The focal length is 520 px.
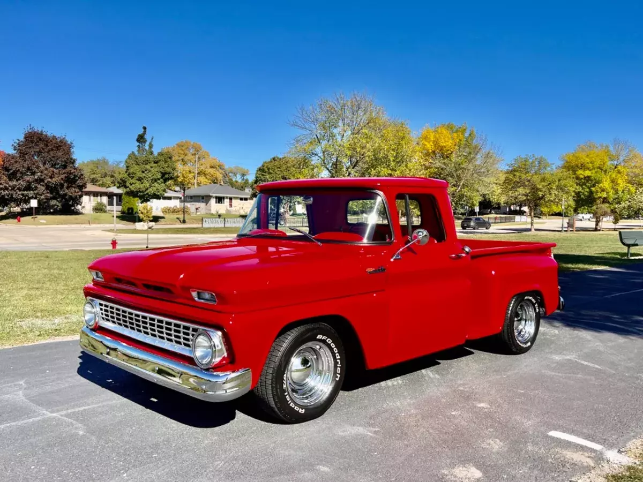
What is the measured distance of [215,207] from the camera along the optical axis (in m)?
77.7

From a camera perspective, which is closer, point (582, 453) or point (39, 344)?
point (582, 453)

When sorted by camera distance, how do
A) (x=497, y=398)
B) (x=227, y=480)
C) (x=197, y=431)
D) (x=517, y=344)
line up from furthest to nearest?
(x=517, y=344) → (x=497, y=398) → (x=197, y=431) → (x=227, y=480)

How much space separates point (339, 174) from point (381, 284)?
2378 cm

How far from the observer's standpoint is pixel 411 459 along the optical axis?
11.1 feet

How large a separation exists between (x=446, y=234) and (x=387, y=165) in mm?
23120

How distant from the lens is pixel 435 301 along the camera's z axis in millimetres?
4562

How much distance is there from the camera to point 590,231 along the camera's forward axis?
4581cm

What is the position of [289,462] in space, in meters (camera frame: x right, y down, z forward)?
(-0.20, 1.41, 3.31)

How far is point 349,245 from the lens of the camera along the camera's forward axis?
4.33m

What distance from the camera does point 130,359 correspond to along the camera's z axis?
3.78m

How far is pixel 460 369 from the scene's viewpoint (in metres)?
5.37

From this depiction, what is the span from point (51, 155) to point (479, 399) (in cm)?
6026

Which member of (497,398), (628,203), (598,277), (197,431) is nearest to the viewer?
(197,431)

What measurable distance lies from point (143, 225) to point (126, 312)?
3688 centimetres

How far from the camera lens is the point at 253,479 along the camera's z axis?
3.11m

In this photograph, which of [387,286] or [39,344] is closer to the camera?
[387,286]

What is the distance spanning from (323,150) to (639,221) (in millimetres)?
61404

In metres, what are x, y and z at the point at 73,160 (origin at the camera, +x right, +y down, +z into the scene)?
(-27.49, -8.94, 57.56)

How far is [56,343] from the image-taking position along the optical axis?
6203 mm

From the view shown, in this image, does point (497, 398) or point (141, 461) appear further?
point (497, 398)

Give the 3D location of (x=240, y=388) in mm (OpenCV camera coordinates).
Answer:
(-519, 949, 3338)

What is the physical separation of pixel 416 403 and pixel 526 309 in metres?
2.35
